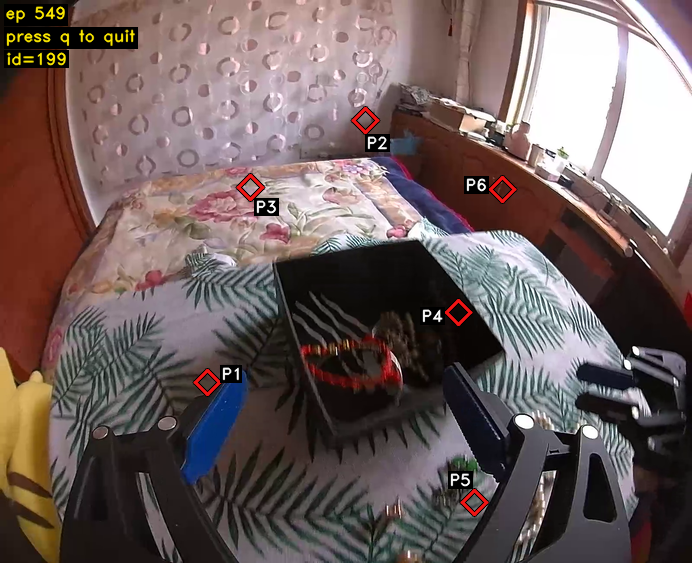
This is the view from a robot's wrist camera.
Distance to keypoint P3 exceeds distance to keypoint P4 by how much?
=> 80.9 cm
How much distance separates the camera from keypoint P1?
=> 17.5 cm
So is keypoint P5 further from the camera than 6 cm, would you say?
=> Yes
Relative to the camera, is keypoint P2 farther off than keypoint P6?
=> Yes
